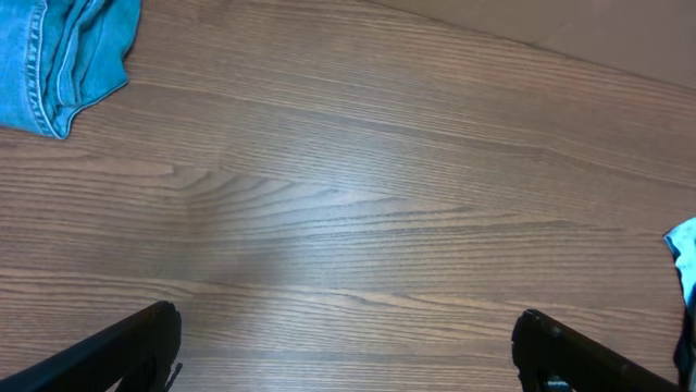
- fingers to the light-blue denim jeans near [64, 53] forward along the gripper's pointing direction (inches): 12
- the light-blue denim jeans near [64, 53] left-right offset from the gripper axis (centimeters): left by 28
